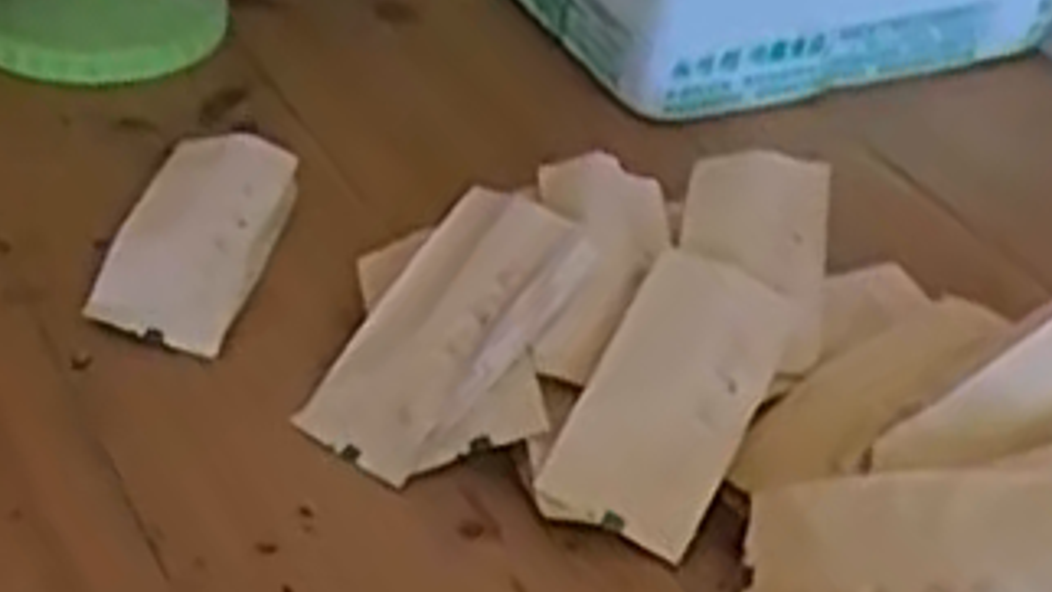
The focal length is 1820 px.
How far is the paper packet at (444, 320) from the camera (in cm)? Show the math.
Edges: (559, 215), (378, 481)
Real size: about 11.2 cm
Size in the image = sqrt((559 - 378)^2 + (481 - 215)^2) = 322 px
Distance from the camera = focal length * real size / size in the image = 1820 * 11.2 / 322 = 63.3 cm
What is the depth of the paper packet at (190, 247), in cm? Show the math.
Edges: (249, 133), (146, 340)
Real size: about 9.0 cm
Size in the image = sqrt((249 - 146)^2 + (340 - 133)^2) = 231 px
Distance from the camera = focal length * real size / size in the image = 1820 * 9.0 / 231 = 70.9 cm
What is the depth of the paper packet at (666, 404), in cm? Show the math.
Edges: (735, 267), (600, 529)
Real size: about 9.8 cm
Size in the image = sqrt((735 - 600)^2 + (529 - 267)^2) = 295 px
Distance from the camera = focal length * real size / size in the image = 1820 * 9.8 / 295 = 60.5 cm
